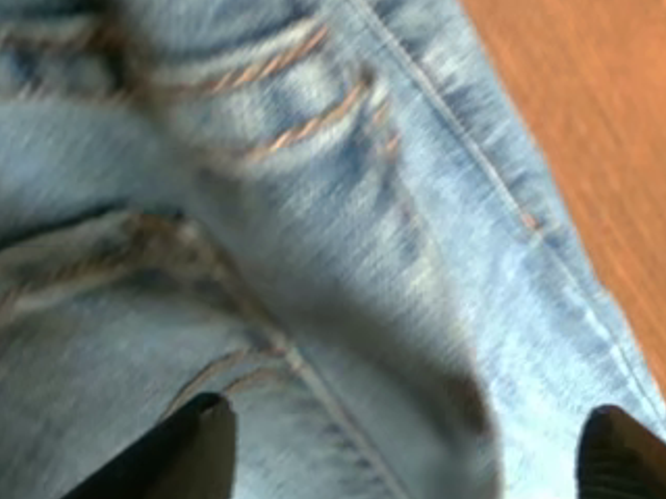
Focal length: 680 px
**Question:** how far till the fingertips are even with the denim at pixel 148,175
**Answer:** 3.2 inches.

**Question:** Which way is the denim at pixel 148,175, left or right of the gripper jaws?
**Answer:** Left.

